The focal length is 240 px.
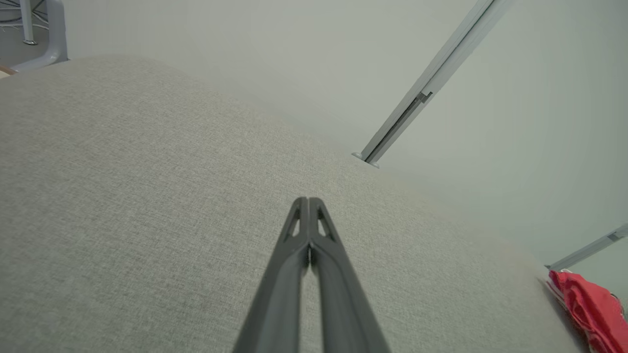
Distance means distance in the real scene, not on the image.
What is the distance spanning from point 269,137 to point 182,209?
0.181 metres

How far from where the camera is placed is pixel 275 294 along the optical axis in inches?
2.48

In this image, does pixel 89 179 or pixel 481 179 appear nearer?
pixel 89 179

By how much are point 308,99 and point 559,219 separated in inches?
41.23

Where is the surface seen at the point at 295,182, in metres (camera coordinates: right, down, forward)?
(-0.026, -0.005, 0.294)

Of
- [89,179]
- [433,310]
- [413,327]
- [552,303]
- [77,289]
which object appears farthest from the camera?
[552,303]

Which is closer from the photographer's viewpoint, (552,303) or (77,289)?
(77,289)

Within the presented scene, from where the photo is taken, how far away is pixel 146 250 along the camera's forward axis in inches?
6.50

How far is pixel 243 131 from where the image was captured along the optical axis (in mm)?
325

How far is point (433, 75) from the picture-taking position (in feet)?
2.148

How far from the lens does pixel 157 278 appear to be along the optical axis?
0.156 meters

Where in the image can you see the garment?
(591, 309)

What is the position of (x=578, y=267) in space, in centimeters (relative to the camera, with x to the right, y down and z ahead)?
(115.3, 36.0, 100.2)

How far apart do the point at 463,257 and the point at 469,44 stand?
553mm

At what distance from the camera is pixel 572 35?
21.69 inches

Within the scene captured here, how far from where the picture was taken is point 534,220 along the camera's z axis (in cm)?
90.5

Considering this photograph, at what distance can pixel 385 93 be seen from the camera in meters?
0.690

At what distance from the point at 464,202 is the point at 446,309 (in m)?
0.743
